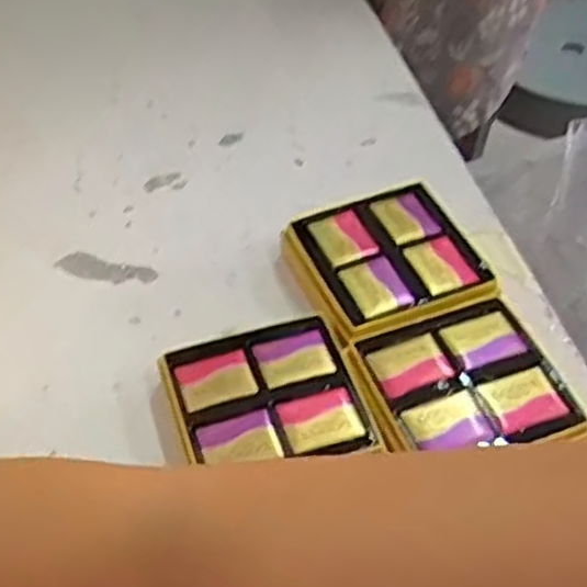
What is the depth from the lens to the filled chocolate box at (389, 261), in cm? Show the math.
Edge pixels: (301, 288), (463, 234)
Physical size across the view ≈ 10.2 cm
Apparent size = sqrt((463 - 301)^2 + (288 - 234)^2) = 171 px
Focal length ≈ 820 px
Distance from the camera = focal length * physical size / apparent size = 820 * 10.2 / 171 = 48.9 cm
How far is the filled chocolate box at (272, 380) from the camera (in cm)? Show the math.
Edge pixels: (176, 427), (355, 384)
Physical size across the view ≈ 9.8 cm
Apparent size = sqrt((355 - 176)^2 + (427 - 384)^2) = 184 px
Distance from the camera = focal length * physical size / apparent size = 820 * 9.8 / 184 = 43.7 cm
